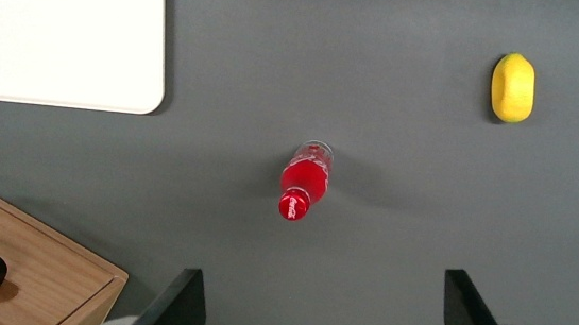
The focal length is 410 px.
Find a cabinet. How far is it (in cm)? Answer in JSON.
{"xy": [53, 291], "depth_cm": 51.9}
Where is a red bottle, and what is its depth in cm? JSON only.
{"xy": [303, 185], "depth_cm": 41.4}
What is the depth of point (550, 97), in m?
0.547
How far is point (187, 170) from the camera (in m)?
0.582
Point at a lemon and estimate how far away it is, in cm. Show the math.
Position in the image: (513, 86)
Edges: (512, 53), (512, 122)
Size in pixels = 122 - 53 = 69 px
True size: about 8.7 cm
Distance = focal length * true size / size in pixels = 410 * 8.7 / 69 = 51.7 cm
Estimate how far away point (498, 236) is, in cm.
58.6
